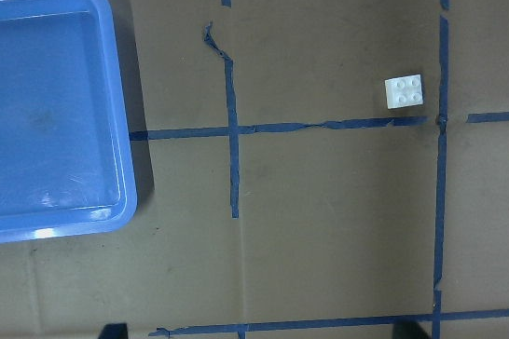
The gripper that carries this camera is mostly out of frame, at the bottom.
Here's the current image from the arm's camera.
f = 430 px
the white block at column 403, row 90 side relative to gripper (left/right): Right
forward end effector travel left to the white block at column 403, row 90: 31.4 cm
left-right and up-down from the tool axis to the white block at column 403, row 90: Right 17.8 cm and up 12.0 cm
